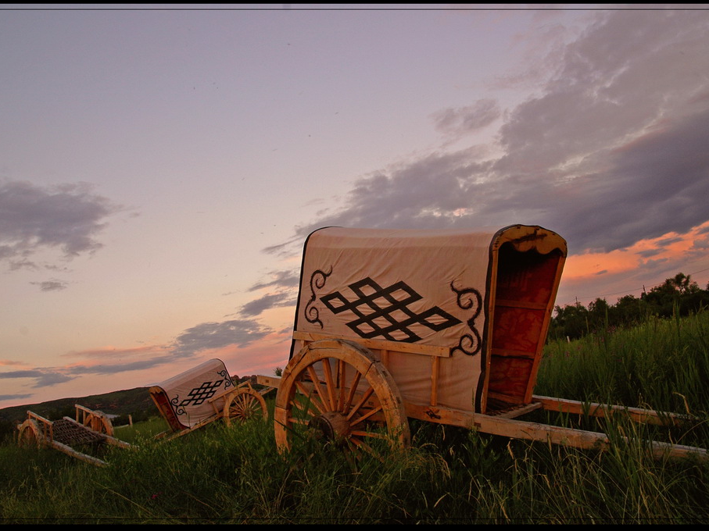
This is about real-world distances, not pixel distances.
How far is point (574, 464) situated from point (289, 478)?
6.80 feet

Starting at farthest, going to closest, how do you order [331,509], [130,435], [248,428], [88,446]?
[130,435] → [88,446] → [248,428] → [331,509]

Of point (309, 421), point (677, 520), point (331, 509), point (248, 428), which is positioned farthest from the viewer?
point (248, 428)

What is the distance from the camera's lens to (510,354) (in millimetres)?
5083

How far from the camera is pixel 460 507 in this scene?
3.49 meters

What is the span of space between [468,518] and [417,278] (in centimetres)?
193

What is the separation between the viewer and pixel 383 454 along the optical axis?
3.96 m

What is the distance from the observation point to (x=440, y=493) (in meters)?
3.60

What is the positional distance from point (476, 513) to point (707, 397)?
2.47 meters

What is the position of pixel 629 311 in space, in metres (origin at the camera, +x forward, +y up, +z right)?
(10.49, -0.96, 5.73)

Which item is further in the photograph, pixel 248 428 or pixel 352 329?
pixel 248 428

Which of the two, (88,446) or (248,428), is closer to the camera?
(248,428)

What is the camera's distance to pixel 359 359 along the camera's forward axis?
4254mm

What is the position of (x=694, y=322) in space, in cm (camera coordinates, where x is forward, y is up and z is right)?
(620, -70, 420)

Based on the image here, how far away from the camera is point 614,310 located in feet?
39.5

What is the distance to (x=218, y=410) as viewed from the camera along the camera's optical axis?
1127 cm

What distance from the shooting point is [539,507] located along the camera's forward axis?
3.30 metres

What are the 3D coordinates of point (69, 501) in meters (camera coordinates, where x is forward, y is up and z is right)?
(4.50, -2.04, -2.46)

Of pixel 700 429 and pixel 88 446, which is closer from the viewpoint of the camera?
pixel 700 429

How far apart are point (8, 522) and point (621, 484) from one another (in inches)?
191

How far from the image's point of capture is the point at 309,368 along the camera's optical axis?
4.80m

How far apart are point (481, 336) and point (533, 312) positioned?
4.33 ft

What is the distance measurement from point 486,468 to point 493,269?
60.3 inches
